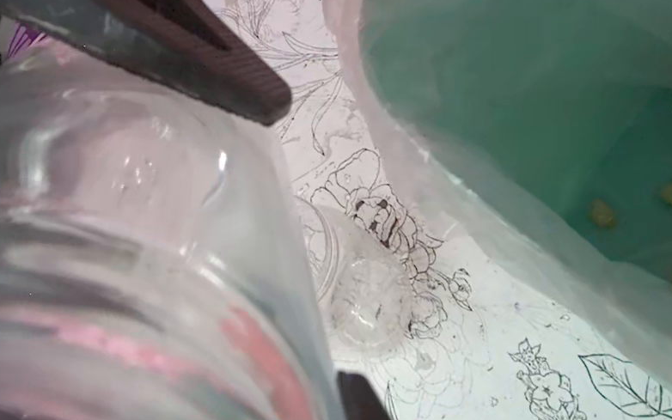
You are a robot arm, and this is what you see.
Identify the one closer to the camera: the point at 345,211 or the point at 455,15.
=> point at 455,15
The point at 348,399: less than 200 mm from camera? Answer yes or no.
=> yes
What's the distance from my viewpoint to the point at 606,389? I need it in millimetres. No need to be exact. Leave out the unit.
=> 379
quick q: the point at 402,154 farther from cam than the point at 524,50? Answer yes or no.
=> no
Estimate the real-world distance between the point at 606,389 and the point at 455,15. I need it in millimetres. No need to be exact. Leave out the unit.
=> 245
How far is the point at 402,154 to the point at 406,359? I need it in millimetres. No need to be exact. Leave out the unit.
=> 268
